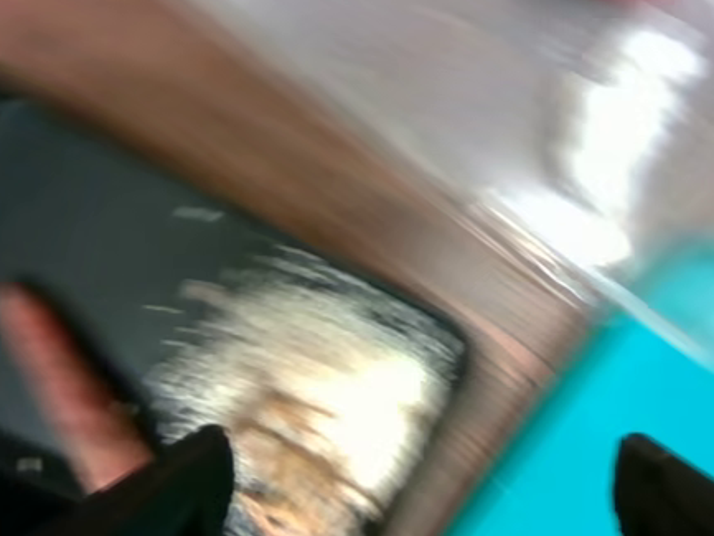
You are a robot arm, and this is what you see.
1. How far away does point (594, 81) sit from the point where this was shot? Reply in plain English.
The photo places point (594, 81) at a depth of 24.8 cm.
2. What's the straight distance from point (99, 427) over to point (663, 300)? Reply in plain English.
Measured in 3D, the distance from point (99, 427) to point (663, 300) is 28.6 cm.
3. What's the range from the camera to point (99, 427)? Reply in plain English.
Measured from the camera, point (99, 427) is 27.0 cm away.
